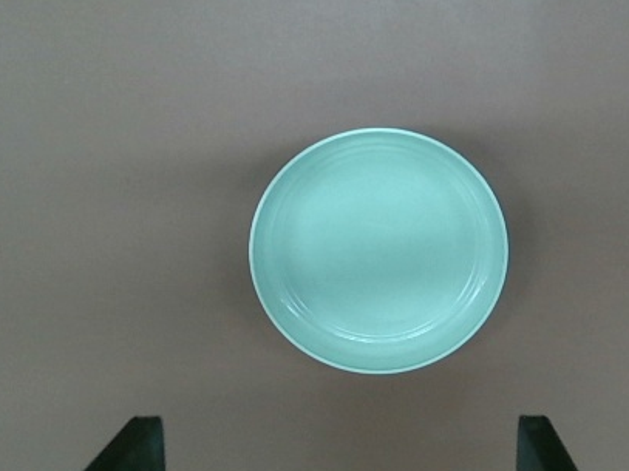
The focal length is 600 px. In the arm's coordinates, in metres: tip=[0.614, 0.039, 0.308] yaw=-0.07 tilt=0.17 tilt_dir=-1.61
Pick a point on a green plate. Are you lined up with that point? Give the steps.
Green plate: at (377, 243)
Spot straight below the gripper: (364, 179)
Error right in the image ≈ 0.010 m
Error up in the image ≈ -0.051 m
Image right, in the arm's axes = (cos(yaw), sin(yaw)) = (cos(-0.07), sin(-0.07)) = (0.998, -0.070)
Image up, in the arm's axes = (-sin(yaw), cos(yaw)) = (0.070, 0.998)
Move = error right × image right + error up × image up = 0.010 × (0.998, -0.070) + (-0.051) × (0.070, 0.998) = (0.006, -0.052) m
Goal = tip + move = (0.614, 0.039) + (0.006, -0.052) = (0.620, -0.013) m
Length of the move = √(0.006² + (-0.052)²) = 0.052 m
Lined up (within 0.02 m)? 0.052 ≥ 0.02, so no
